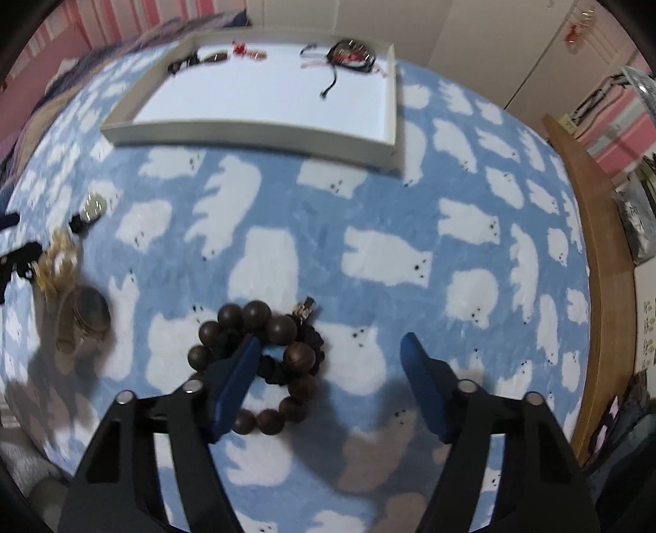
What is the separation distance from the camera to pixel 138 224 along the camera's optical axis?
0.178 meters

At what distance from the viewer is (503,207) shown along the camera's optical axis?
224 mm

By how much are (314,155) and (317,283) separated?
119 millimetres

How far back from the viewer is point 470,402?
0.197 feet

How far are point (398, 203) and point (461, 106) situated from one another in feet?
0.731

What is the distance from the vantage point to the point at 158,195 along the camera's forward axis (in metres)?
0.188

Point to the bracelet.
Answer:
[263, 361]

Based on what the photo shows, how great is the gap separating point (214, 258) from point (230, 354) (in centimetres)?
7.3

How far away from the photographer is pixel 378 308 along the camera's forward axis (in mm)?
184

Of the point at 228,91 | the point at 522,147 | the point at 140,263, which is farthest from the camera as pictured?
the point at 522,147

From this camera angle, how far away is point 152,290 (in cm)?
16.6

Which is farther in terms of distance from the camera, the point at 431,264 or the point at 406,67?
the point at 406,67

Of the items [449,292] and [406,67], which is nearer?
[449,292]

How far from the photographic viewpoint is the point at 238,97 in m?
0.227

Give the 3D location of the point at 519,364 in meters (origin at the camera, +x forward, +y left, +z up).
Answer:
(0.181, -0.187, -0.093)

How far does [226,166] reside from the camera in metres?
0.202

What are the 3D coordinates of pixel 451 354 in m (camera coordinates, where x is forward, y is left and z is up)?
(0.179, -0.099, -0.068)

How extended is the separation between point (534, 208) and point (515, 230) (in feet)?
0.213
